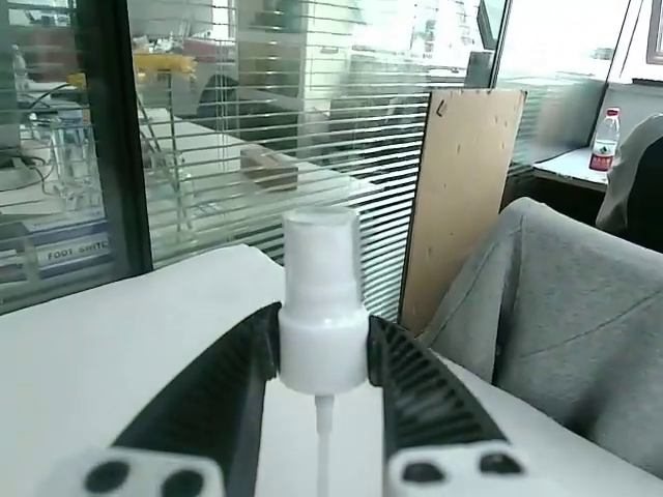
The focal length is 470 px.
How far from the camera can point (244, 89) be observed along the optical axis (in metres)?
0.704

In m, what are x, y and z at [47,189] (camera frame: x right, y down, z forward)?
(-0.355, -0.071, 0.564)

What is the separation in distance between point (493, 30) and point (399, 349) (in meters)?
1.214

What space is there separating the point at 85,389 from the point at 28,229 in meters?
0.224

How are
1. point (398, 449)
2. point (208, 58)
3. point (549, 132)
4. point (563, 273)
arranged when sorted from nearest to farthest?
point (398, 449), point (563, 273), point (208, 58), point (549, 132)

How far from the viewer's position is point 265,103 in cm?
73.9

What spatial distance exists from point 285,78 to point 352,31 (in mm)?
162

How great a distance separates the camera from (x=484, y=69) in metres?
1.166

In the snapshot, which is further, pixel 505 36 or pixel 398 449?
pixel 505 36

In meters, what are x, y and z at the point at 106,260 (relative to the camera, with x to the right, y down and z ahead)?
(-0.322, 0.016, 0.640)

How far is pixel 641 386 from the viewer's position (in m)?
0.422

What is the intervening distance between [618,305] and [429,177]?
0.607 m

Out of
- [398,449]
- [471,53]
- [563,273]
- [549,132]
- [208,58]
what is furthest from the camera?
[549,132]

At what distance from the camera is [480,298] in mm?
524

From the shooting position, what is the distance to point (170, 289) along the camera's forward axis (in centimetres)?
65.0

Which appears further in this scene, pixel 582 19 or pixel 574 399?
pixel 582 19

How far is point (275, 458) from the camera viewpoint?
16.58 inches

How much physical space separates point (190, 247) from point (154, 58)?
0.278 meters

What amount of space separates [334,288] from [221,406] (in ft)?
0.142

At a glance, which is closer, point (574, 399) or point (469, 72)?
point (574, 399)

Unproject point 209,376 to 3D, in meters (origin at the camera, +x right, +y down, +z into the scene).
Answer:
(-0.029, 0.028, 0.101)

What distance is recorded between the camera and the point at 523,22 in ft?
3.979

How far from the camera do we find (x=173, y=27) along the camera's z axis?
1.951ft
